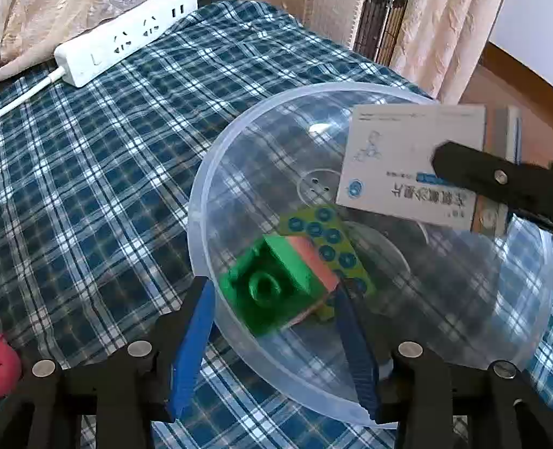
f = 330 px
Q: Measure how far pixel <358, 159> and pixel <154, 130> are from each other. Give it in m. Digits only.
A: 0.156
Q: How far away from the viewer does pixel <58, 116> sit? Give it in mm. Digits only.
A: 246
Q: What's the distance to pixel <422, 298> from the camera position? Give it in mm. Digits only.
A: 178
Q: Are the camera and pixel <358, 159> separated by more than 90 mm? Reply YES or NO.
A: YES
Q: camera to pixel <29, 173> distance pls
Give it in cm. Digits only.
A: 20.8
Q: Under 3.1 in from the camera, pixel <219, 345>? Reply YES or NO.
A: NO
